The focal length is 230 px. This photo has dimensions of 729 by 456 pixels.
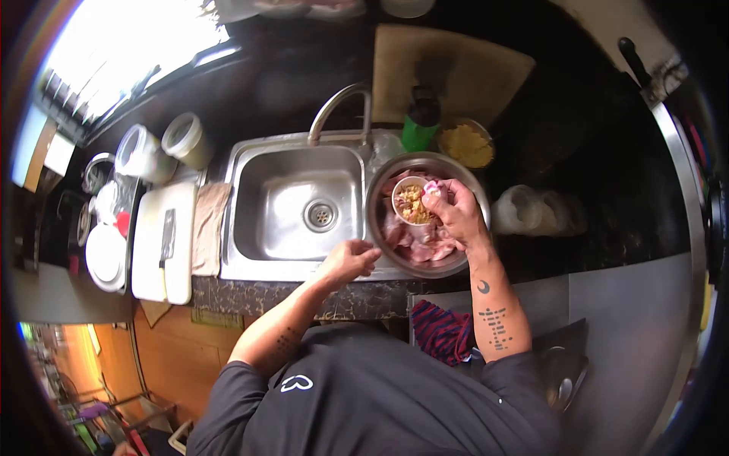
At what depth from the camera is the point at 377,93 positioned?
0.527 m

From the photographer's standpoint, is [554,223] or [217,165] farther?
[217,165]

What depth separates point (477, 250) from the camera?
315mm

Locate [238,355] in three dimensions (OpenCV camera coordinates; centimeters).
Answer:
(-20.5, 19.8, 29.3)

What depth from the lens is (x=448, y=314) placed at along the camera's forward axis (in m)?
0.486

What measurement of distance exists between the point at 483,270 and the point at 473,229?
67mm

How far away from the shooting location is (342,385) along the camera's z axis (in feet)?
0.754

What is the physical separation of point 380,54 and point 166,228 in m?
0.801

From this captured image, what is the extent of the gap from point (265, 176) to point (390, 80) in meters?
0.513

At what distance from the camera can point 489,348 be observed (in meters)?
0.315

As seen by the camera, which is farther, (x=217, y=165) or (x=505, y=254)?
(x=217, y=165)

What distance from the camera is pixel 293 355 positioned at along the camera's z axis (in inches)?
13.35

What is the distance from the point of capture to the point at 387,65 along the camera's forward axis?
0.438 m

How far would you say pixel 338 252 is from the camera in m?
0.413

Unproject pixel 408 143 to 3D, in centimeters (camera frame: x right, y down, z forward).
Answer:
(10.4, -21.5, 53.8)

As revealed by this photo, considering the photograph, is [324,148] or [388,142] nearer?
[388,142]

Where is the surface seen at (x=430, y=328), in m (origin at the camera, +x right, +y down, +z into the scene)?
(0.143, 0.219, 0.482)

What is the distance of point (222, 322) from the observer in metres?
1.293

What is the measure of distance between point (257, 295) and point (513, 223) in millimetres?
680

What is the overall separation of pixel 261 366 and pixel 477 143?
730mm

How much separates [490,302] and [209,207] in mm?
765
